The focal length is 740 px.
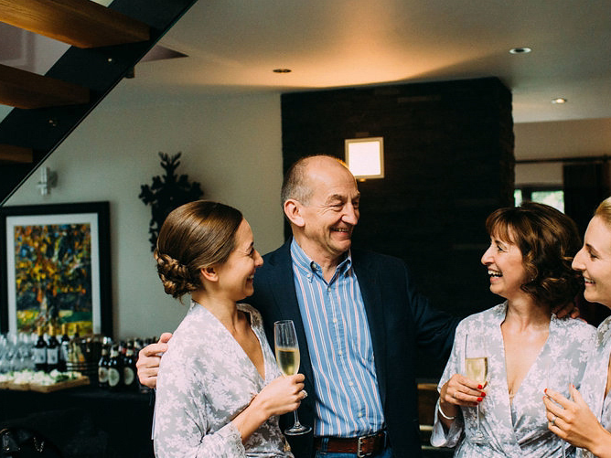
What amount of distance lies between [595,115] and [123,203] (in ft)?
16.9

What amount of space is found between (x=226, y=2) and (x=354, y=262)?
6.22 feet

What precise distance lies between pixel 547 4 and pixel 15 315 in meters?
5.60

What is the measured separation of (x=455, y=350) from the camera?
2.21 metres

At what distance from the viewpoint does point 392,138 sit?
6080mm

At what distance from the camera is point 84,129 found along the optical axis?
6992 millimetres

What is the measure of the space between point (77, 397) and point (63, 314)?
2.59m

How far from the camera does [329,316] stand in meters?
2.37

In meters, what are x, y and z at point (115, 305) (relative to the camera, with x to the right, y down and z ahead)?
(-1.72, 0.70, 6.88)

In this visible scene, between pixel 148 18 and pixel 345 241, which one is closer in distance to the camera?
pixel 345 241

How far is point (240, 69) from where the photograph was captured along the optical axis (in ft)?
17.6

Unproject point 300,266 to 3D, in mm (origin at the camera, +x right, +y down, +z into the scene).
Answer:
(-16, 123, 2448)

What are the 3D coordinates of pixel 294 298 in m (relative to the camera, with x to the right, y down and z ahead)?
(-0.04, 0.22, 2.35)

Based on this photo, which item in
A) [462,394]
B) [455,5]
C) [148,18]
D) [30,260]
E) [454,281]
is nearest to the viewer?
[462,394]

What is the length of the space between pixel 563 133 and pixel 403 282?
9.23 metres

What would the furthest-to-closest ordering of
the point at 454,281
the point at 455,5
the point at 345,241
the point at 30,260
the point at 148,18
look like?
the point at 30,260, the point at 454,281, the point at 455,5, the point at 148,18, the point at 345,241

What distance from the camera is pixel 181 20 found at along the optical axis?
408 centimetres

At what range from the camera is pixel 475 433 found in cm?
209

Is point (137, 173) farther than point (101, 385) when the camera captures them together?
Yes

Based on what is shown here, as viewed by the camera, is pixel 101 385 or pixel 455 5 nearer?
pixel 455 5

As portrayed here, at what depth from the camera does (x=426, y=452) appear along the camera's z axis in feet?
14.5

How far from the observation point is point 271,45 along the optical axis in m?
4.68

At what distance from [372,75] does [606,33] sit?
178 cm
